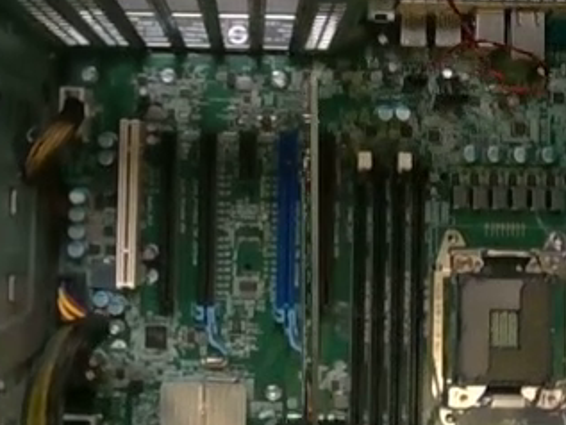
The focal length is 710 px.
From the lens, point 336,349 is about 37.5 cm away.
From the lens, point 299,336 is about 36.8 cm away.
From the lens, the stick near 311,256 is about 36.8 cm away.
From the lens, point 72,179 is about 36.8 cm away.
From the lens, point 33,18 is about 30.2 cm away.
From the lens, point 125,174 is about 35.5 cm away.
